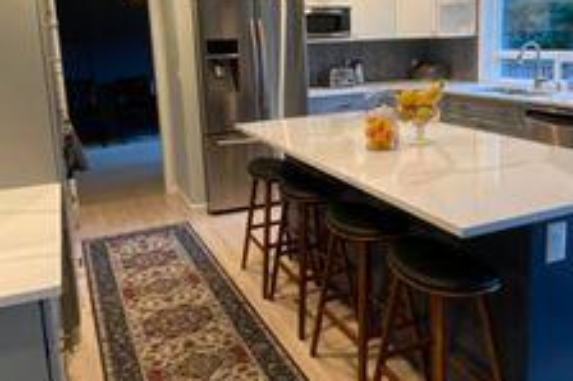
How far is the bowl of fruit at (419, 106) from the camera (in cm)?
279.1
